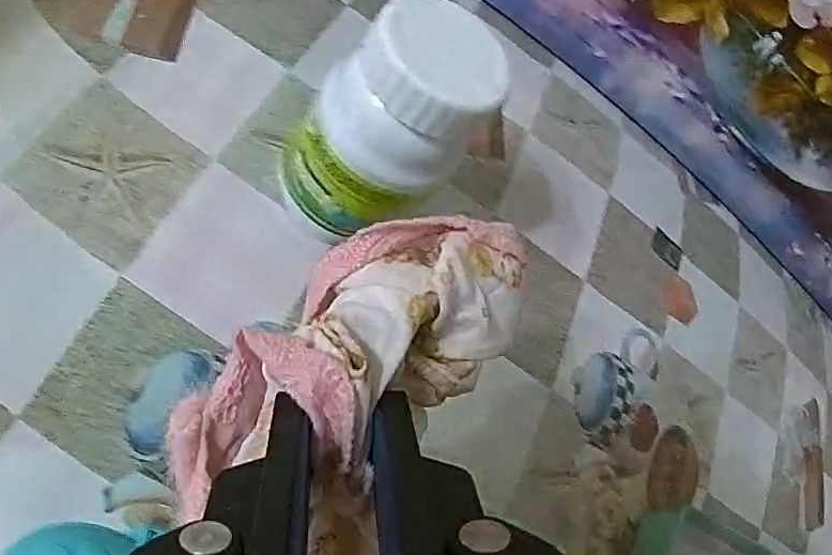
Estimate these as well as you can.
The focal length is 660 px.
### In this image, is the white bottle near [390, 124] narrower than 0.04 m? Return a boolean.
False

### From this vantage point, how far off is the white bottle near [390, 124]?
21.3 cm.

